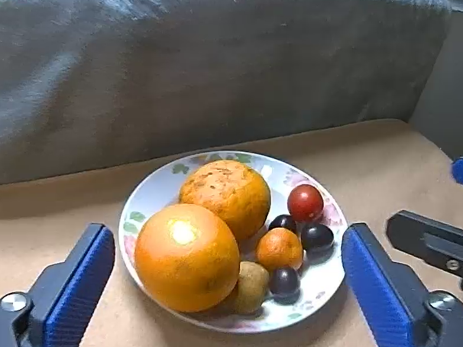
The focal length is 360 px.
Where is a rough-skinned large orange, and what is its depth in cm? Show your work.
Position in the image: (225, 191)
Edge pixels: (194, 170), (265, 219)
Size in the image = √((265 - 194)² + (219 - 170)²) = 86 px
Real size ≈ 6.6 cm
Depth = focal length × real size / size in the image = 360 × 6.6 / 86 = 27.6 cm
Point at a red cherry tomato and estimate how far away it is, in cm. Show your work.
Position in the image: (306, 202)
Edge pixels: (288, 207), (323, 198)
Size in the image = √((323 - 288)² + (207 - 198)²) = 36 px
Real size ≈ 3.0 cm
Depth = focal length × real size / size in the image = 360 × 3.0 / 36 = 30.0 cm
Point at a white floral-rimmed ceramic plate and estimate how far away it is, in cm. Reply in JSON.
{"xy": [324, 288], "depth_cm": 23.2}
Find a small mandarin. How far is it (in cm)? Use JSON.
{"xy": [279, 248], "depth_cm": 25.2}
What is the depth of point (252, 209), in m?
0.260
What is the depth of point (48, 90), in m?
0.252
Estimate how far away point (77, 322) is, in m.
0.078
